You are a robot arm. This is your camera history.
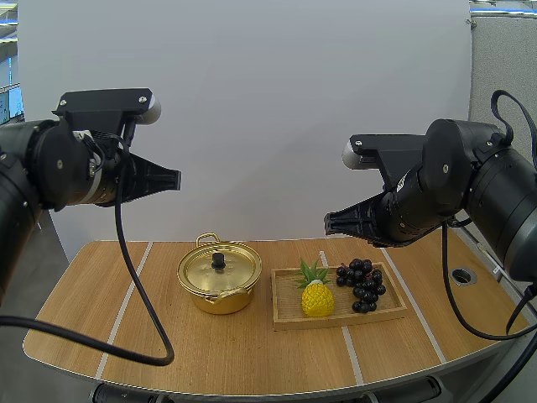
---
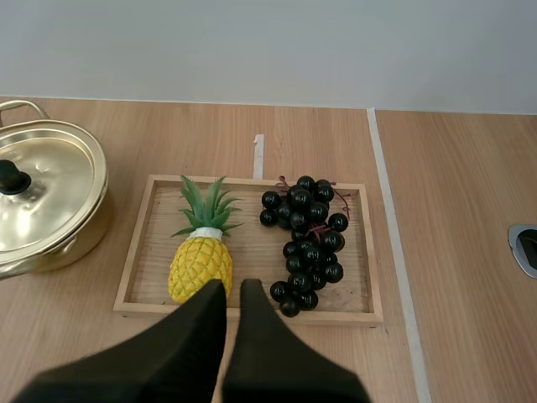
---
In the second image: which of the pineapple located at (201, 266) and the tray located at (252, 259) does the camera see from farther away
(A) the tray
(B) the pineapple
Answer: A
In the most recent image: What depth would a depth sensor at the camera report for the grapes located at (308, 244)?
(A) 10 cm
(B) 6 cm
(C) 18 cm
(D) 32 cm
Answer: D
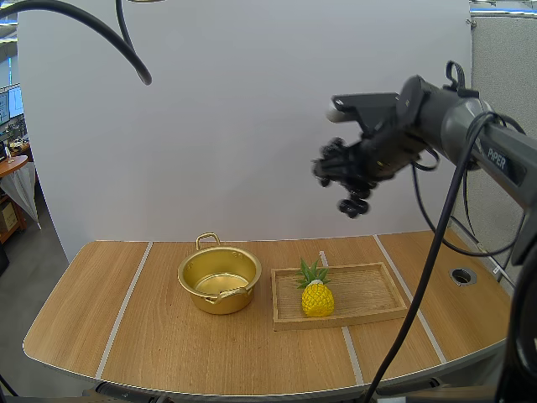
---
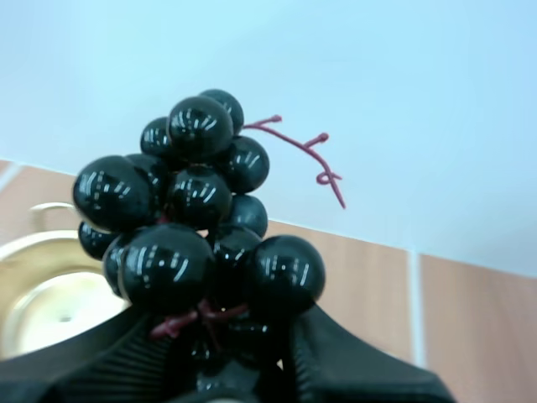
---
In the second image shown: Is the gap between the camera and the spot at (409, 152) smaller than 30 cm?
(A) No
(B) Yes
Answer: A
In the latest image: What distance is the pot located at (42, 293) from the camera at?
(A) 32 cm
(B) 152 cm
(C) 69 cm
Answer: A
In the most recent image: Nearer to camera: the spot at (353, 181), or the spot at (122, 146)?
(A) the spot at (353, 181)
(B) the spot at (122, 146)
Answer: A
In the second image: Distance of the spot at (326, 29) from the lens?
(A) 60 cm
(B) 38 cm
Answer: B
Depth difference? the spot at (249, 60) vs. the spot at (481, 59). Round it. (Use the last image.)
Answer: 5 cm
